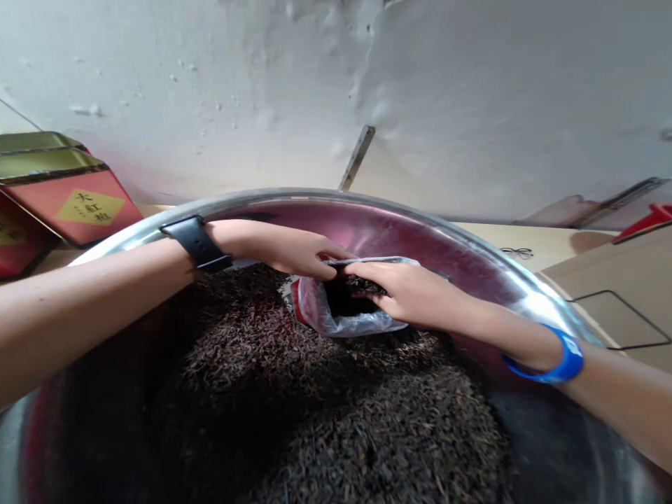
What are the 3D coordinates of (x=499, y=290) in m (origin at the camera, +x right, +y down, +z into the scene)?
(0.263, 0.083, 0.373)

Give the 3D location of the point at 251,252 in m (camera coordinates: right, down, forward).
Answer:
(-0.069, 0.000, 0.175)

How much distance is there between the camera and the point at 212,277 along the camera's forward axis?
0.354 m

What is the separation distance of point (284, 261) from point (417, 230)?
328mm

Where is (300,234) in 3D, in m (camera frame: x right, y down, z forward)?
(-0.036, -0.023, 0.212)

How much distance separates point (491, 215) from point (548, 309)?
2.315 feet

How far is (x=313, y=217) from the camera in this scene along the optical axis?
0.442m

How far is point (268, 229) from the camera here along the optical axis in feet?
0.608

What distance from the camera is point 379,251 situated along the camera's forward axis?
509 millimetres

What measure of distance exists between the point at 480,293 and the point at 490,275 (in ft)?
0.152

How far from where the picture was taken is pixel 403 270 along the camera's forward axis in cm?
22.1

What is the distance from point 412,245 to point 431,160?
13.53 inches

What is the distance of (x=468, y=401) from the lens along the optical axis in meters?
0.252

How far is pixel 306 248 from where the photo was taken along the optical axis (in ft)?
0.684

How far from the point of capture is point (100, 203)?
1.176 feet

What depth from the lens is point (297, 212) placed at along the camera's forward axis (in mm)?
416
